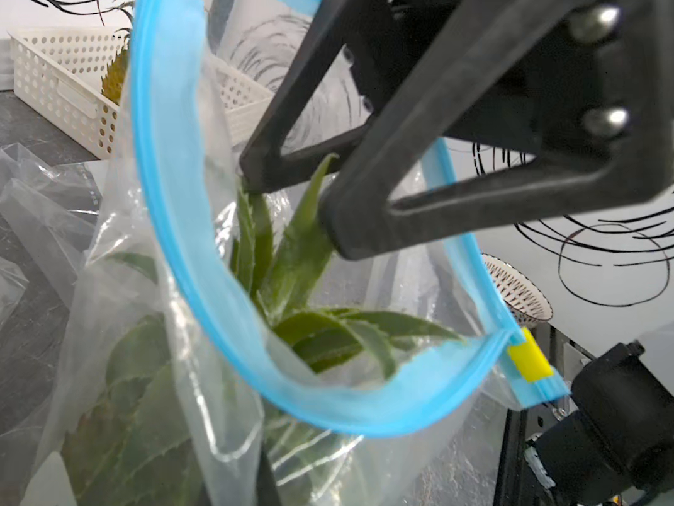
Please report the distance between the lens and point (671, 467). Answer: 41.1 centimeters.
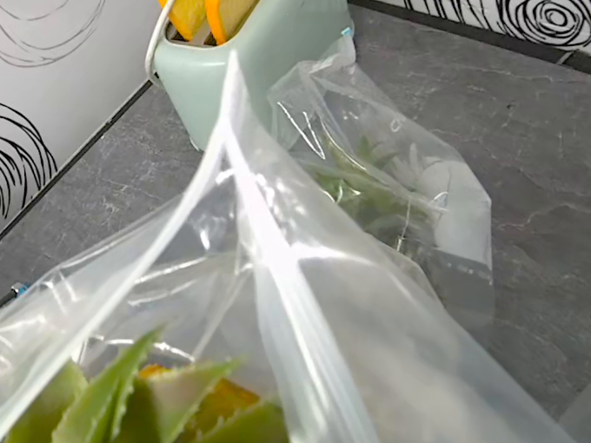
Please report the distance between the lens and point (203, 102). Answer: 58.5 centimeters.
